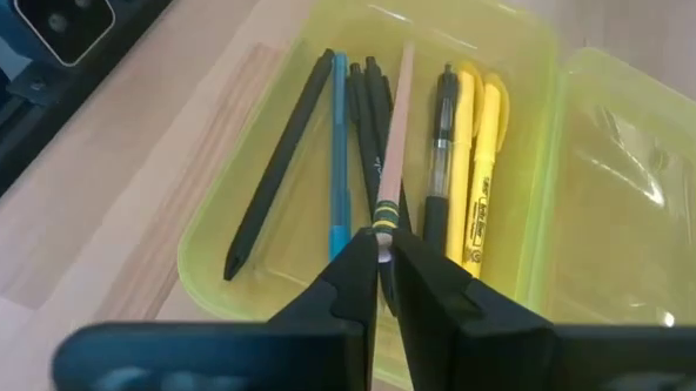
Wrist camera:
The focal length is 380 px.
Let me know the depth of the spot at pixel <188, 154>.
Answer: Around 0.199 m
Estimate, in the real 3D scene, the distance from the spot at pixel <214, 90> to the spot at pixel <173, 256>.
Answer: Around 0.097 m
Assess if the spot at pixel <214, 90> is at a larger distance from the camera than the spot at pixel <407, 305>. True or false?
Answer: True
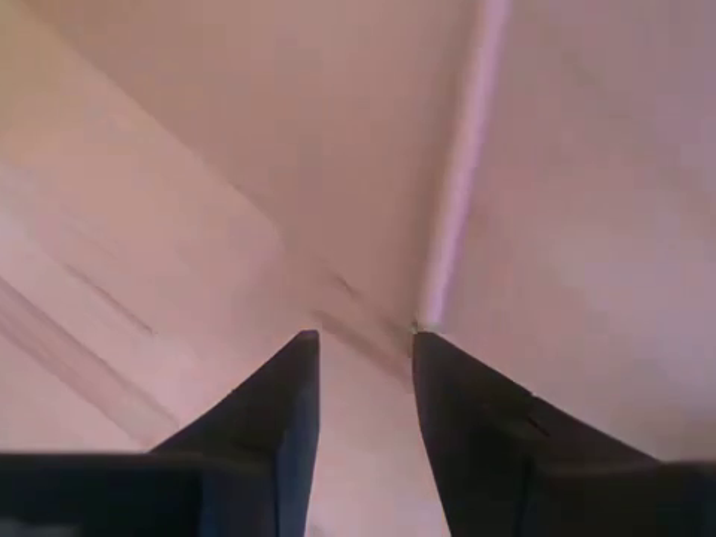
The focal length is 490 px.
Let me know the depth of the wood-coloured pencil seen at <454, 194>.
Answer: Around 0.150 m
Estimate, in the real 3D scene, the distance from the spot at pixel <255, 324> to the wood-coloured pencil seen at <454, 194>.
Answer: Around 0.082 m
Assess if the spot at pixel <282, 106> is at a larger distance from the camera than the spot at pixel <255, 324>. True or false?
Answer: False
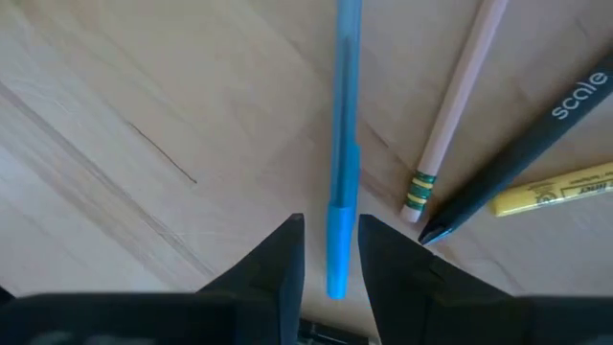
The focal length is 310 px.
Let me know the depth of the wood-coloured pencil seen at <458, 104>.
Answer: Around 0.112 m
Estimate, in the real 3D scene, the distance from the blue pen seen at <342, 173> to the black pen seen at <536, 144>.
Answer: Around 0.066 m
